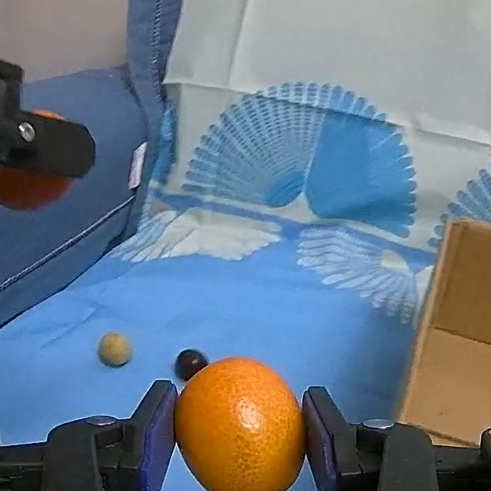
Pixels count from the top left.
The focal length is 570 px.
Taking the smaller oval orange fruit @ <240, 431> as reference, the small pale round fruit @ <113, 349> appears on the left side in the photo.
Distance to the camera of the smaller oval orange fruit @ <240, 431>, compared with the small pale round fruit @ <113, 349>: closer.
